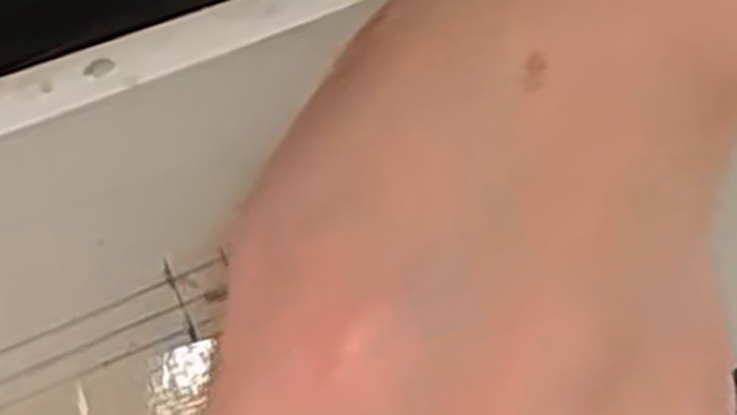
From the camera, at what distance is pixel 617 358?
7.46 inches

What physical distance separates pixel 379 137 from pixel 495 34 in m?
0.024

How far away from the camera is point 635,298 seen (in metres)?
0.192

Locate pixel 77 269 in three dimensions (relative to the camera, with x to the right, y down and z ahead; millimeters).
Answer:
(-55, 12, 228)

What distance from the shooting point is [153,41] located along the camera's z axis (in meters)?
0.244

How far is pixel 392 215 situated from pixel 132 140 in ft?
0.244

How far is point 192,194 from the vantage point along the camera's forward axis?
0.235 m

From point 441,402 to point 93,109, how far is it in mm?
99

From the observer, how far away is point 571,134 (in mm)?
195

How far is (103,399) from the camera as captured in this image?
223mm

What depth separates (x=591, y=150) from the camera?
196 millimetres

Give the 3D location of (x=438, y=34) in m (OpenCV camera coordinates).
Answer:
(0.011, -0.027, 0.194)

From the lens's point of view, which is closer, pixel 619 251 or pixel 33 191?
pixel 619 251

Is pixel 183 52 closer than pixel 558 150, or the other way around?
pixel 558 150

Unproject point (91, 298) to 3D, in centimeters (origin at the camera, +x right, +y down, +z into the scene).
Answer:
(-5.2, 1.7, 22.8)

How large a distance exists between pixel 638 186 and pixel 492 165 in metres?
0.026

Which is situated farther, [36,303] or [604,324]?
[36,303]

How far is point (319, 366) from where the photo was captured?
0.180m

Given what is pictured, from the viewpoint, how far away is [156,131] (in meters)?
0.237

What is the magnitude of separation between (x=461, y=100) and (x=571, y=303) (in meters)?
0.034

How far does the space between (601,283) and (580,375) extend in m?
0.014
